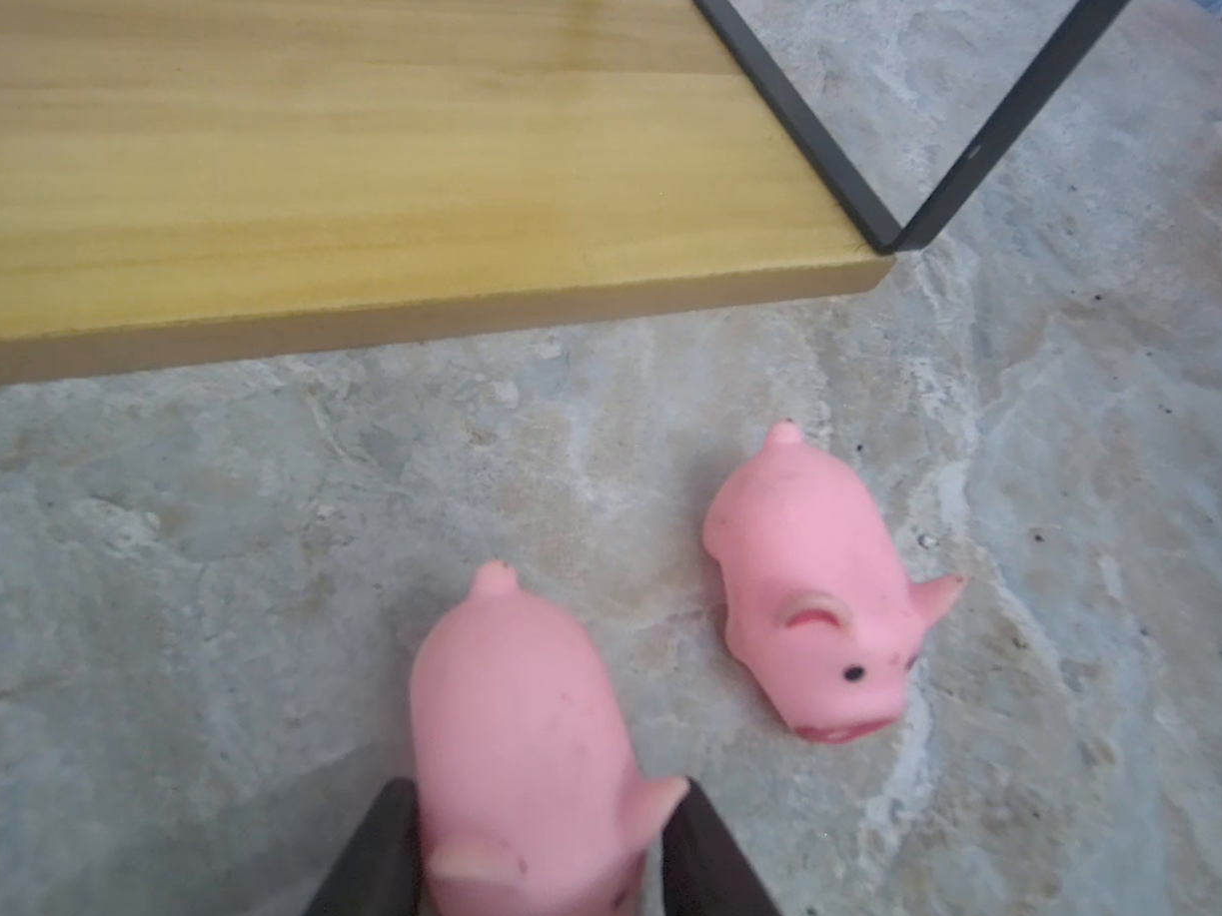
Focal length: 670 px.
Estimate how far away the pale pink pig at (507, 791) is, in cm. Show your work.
Real span: about 2.9 cm
Edges: (423, 849), (621, 716)
Span in pixels = sqrt((621 - 423)^2 + (849 - 716)^2) = 239 px
Depth = focal length * real span / span in pixels = 670 * 2.9 / 239 = 8.1 cm
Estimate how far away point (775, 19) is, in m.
0.27
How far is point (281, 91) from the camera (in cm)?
16.3
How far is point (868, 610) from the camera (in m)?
0.10
